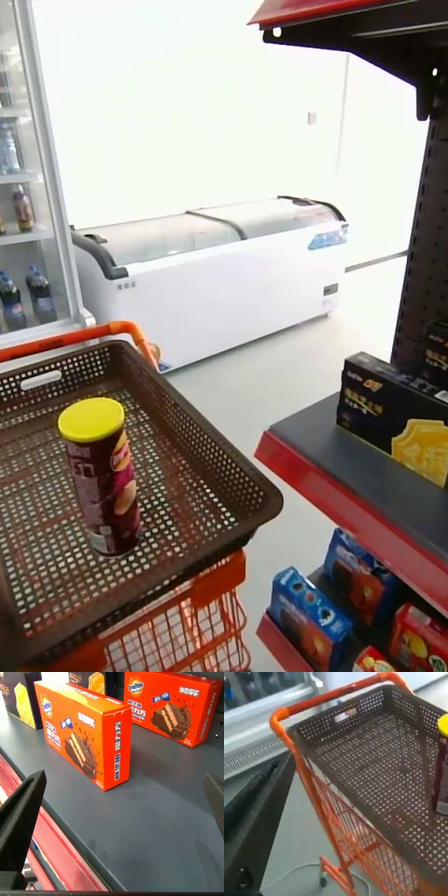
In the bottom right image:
Q: Find the distance between point (327,734) and the camera.
A: 753 millimeters
Q: Seen from the camera, which is farther off, point (414,778) or point (439,832)?
A: point (414,778)
Q: Give me the direct distance from point (327,734) to point (405,795).
A: 288 millimeters
Q: I need to know if point (386,708) is closer than 500 millimeters to the camera.
A: no
Q: what is distance of point (359,730) to the camera
A: 746 millimeters
Q: what depth is point (227,840) at
A: 89 millimeters
